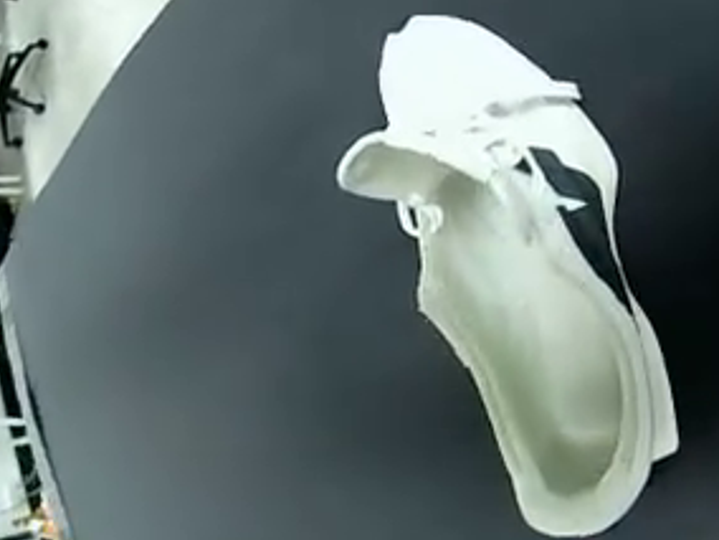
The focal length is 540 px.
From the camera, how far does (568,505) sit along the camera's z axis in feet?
0.613

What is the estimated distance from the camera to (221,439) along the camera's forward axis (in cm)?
47.3

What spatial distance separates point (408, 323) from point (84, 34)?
2.540 metres

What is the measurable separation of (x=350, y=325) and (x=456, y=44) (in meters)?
0.210

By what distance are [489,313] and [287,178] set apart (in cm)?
24.3

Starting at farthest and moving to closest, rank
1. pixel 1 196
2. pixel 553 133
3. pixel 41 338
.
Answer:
pixel 1 196, pixel 41 338, pixel 553 133

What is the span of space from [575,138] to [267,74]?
0.884ft

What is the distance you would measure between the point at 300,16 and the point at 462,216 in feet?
0.886

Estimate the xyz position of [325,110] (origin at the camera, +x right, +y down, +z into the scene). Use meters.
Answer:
(-0.021, -0.123, 0.400)

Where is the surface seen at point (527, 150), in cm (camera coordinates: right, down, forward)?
(8.4, -5.9, 24.9)

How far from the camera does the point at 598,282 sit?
21.0cm

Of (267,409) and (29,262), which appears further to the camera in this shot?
(29,262)

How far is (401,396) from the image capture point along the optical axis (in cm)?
36.4

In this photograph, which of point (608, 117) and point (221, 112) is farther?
point (221, 112)

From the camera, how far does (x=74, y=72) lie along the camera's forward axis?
2.228 m

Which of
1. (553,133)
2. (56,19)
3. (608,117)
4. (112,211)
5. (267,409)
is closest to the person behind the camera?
(553,133)

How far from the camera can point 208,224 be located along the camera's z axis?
480 millimetres

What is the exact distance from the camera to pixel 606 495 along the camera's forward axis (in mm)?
197

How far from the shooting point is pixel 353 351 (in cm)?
38.8

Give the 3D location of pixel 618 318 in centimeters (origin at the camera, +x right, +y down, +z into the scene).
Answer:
(11.3, 1.5, 21.1)

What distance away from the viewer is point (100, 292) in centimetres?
60.6

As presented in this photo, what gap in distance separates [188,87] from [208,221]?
0.474 feet

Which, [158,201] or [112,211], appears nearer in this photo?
[158,201]
